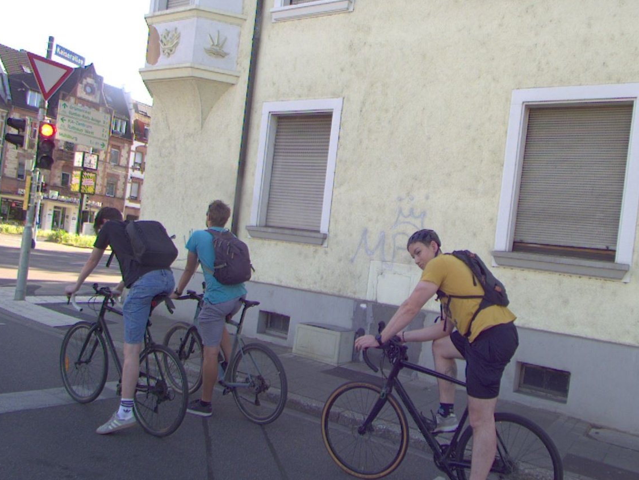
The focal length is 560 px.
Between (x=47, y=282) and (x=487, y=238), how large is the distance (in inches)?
463

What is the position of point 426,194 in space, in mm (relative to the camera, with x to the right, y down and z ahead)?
(1417, -579, 7296)

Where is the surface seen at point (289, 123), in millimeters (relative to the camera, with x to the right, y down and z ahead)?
(-448, -1763, 8984)

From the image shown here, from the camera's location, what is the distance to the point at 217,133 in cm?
964

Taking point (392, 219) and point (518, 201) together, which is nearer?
point (518, 201)

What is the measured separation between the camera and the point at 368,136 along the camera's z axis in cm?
787

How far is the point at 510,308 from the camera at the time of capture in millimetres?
3627

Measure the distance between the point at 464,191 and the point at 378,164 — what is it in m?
1.33

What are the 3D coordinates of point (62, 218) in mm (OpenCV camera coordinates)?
(-29844, -2377, 68073)

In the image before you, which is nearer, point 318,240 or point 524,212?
point 524,212

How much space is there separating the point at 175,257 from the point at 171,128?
6369mm

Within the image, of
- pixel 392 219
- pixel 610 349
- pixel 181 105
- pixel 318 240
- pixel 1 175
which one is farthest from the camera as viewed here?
pixel 1 175

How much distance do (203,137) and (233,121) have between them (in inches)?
27.3

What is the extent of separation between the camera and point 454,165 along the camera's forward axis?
23.2 feet

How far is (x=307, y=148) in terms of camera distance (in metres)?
8.73

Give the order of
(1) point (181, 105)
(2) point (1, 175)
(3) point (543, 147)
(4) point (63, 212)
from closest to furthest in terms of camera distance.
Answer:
(3) point (543, 147), (1) point (181, 105), (2) point (1, 175), (4) point (63, 212)

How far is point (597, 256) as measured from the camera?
6170mm

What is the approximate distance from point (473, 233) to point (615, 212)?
1.62m

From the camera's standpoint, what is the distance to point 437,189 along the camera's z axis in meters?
7.25

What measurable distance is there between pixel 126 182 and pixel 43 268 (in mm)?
52751

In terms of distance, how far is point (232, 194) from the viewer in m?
9.35

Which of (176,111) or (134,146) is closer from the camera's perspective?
(176,111)

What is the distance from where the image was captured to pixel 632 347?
5723 millimetres
